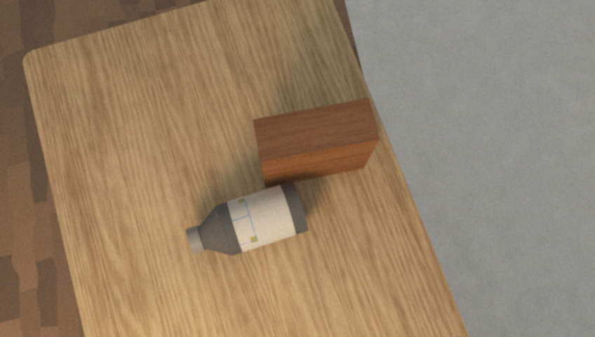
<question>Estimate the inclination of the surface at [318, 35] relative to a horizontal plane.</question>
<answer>about 0°</answer>
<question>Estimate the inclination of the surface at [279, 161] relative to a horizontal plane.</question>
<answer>about 89°</answer>
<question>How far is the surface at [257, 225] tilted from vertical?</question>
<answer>about 68°</answer>
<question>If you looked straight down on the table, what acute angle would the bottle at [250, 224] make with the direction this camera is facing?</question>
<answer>about 67°</answer>
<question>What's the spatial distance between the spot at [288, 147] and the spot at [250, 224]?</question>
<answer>about 3.8 inches</answer>
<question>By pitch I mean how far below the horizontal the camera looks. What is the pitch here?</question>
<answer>about 75°</answer>
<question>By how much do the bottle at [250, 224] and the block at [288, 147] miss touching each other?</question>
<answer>about 0.2 inches</answer>
